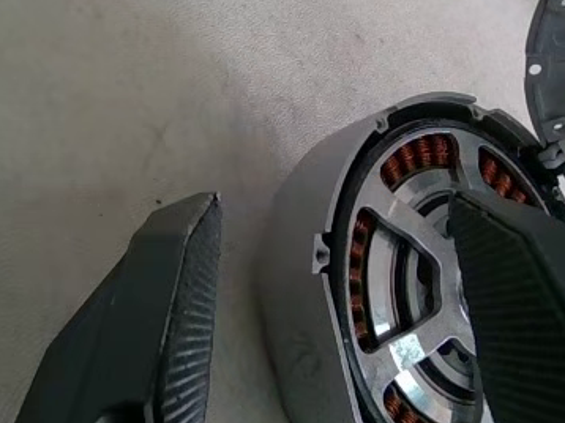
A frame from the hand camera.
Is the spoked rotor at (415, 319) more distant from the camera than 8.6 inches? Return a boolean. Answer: false
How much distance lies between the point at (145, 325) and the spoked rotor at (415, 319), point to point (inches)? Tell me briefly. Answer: Roughly 3 inches.
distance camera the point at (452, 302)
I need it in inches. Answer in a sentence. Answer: Its depth is about 5 inches.
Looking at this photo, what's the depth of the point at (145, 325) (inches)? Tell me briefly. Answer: Approximately 3 inches.
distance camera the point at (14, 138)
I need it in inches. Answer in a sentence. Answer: It's roughly 4 inches from the lens.
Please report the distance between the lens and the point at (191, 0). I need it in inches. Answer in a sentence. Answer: It's 6 inches away.
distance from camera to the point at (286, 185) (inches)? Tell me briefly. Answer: About 6 inches from the camera.
